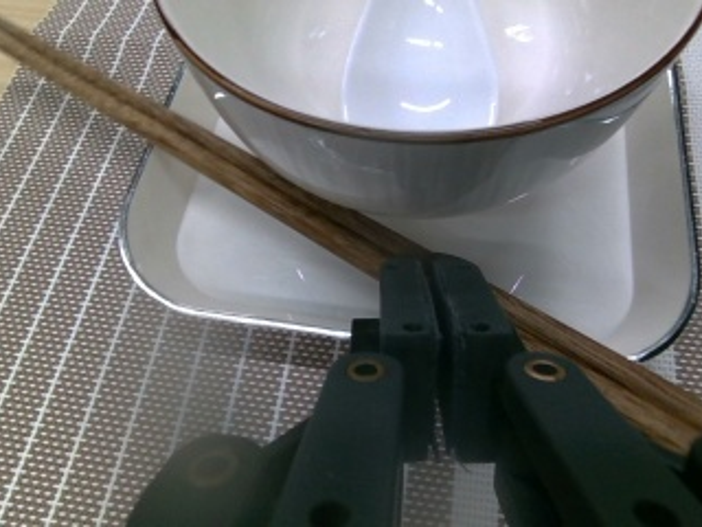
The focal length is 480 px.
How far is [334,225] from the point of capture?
11.6 cm

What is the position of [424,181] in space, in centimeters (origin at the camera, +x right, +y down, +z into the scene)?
(1.4, -1.5, 8.8)

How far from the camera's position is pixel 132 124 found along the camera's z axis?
0.508ft

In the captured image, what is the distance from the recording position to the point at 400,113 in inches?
5.17

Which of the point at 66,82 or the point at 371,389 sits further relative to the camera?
the point at 66,82

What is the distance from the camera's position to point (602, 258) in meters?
0.133

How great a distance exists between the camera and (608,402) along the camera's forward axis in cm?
6.0

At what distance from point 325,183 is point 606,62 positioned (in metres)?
0.077

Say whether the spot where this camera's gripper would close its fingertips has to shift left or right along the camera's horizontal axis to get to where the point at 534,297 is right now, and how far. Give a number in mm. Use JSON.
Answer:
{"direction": "right", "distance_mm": 35}

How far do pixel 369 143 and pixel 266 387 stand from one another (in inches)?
3.12

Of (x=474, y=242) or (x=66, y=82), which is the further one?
(x=66, y=82)

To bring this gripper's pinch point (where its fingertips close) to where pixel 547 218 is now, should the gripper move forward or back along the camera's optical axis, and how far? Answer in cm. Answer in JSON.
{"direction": "forward", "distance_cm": 2.8}

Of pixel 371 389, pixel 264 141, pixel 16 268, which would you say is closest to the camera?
pixel 371 389

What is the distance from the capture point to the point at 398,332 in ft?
0.246

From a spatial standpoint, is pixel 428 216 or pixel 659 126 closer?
pixel 428 216

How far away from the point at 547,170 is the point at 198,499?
0.081 meters

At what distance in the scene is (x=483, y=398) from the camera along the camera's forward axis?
7.5 cm

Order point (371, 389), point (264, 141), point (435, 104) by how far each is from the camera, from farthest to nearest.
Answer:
point (435, 104)
point (264, 141)
point (371, 389)

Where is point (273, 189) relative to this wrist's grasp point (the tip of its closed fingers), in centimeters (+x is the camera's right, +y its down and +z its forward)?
(-3.7, -2.6, 1.9)

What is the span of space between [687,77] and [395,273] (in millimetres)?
142

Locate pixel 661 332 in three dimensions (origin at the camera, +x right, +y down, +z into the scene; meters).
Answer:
(0.075, 0.017, 0.110)

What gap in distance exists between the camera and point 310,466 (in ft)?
0.173

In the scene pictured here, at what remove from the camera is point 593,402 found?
0.060 m

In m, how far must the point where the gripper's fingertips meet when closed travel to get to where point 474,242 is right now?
0.036

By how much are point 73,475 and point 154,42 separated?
15.1cm

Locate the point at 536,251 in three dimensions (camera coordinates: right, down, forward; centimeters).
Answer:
(5.4, -0.4, 13.6)
